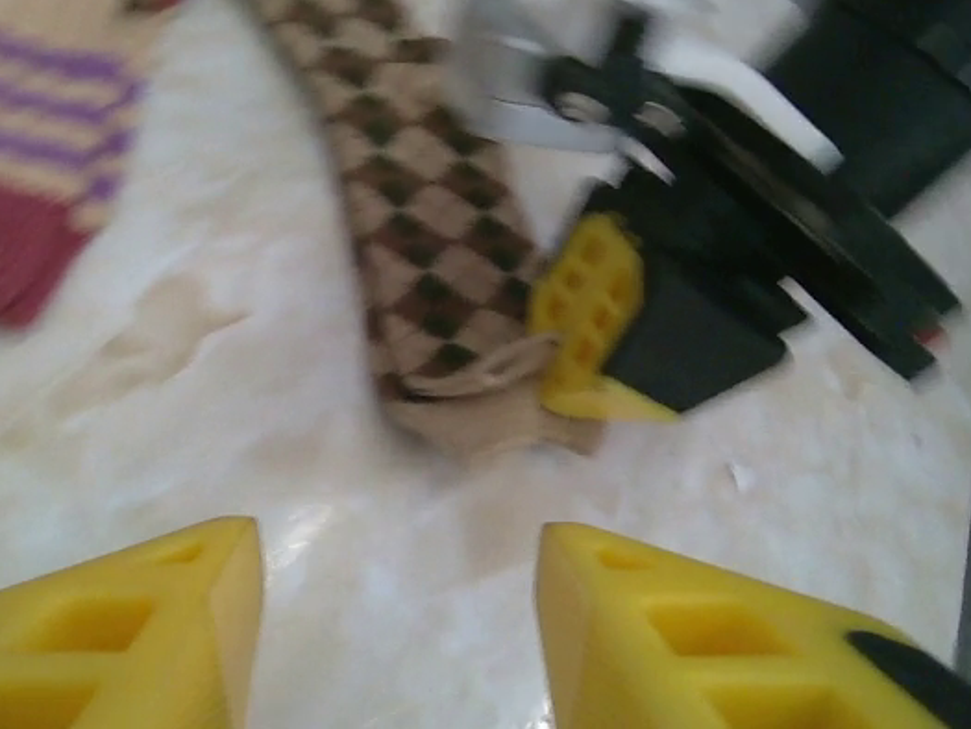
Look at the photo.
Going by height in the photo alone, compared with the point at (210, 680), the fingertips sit higher.
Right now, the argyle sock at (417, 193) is 19.4cm from the gripper tips.
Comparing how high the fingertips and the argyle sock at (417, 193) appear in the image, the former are lower.
